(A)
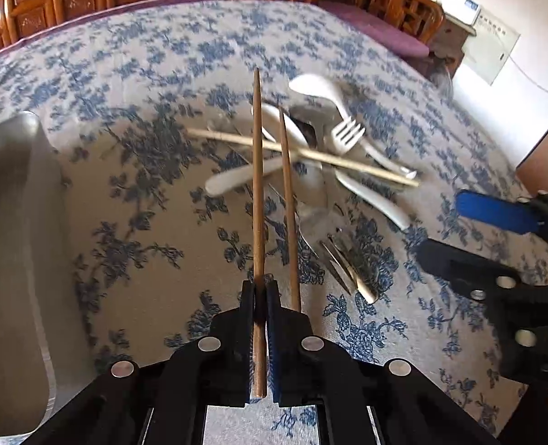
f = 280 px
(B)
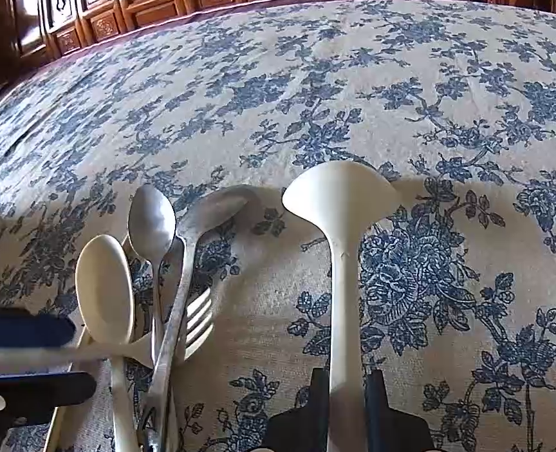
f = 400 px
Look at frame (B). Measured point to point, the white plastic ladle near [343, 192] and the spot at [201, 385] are 0.10 m apart.
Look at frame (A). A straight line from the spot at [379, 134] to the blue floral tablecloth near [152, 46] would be 0.31 m long.
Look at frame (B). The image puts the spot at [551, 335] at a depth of 0.12 m.
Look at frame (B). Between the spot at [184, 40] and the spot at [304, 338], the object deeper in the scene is the spot at [184, 40].
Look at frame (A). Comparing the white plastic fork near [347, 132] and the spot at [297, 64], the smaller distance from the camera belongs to the white plastic fork near [347, 132].
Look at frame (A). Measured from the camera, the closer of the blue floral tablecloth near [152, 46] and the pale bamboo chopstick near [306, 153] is the pale bamboo chopstick.
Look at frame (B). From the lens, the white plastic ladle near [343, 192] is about 0.17 m away.
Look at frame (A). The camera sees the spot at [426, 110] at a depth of 0.33 m.
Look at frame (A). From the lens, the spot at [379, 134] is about 0.27 m away.
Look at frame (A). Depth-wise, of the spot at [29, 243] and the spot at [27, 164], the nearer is the spot at [29, 243].
